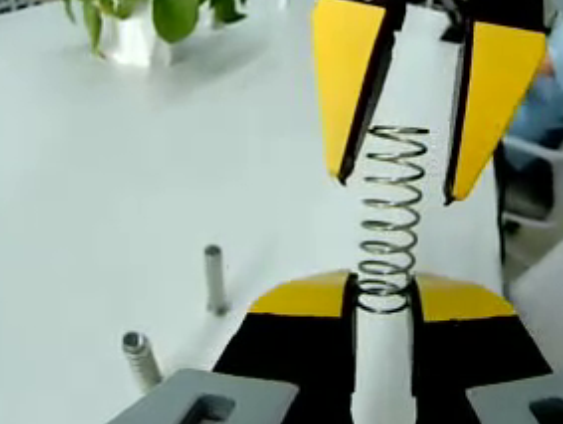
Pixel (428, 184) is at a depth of 17.6 in.
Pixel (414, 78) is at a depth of 28.7 in.
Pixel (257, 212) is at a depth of 15.4 in.
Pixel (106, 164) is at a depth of 16.6 in.
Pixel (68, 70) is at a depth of 24.0 in.
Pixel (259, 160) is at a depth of 18.3 in.
